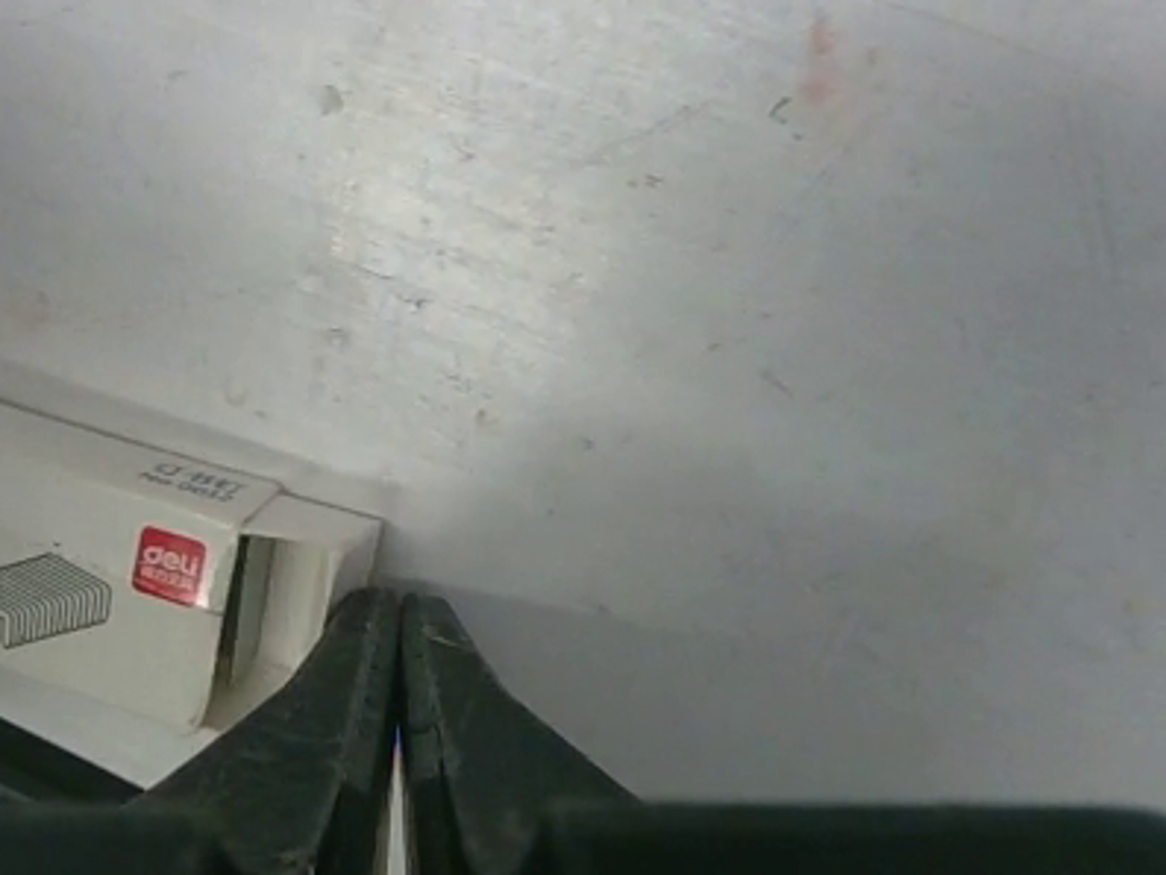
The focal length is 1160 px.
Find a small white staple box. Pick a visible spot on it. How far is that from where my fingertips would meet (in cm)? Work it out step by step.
Where the fingertips would meet: at (397, 617), depth ≈ 14.9 cm
Small white staple box: at (148, 579), depth ≈ 13.9 cm
Ahead = object depth − fingertip depth = 13.9 − 14.9 = -1.0 cm
Right of the fingertips ≈ -3.0 cm
Down from the fingertips ≈ -0.6 cm
Total distance = √(ahead² + right² + down²) = √((-1.0)² + (-3.0)² + (-0.6)²) = 3.2 cm
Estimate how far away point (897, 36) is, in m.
0.111
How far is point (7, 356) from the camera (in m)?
0.156
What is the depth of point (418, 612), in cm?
13.3
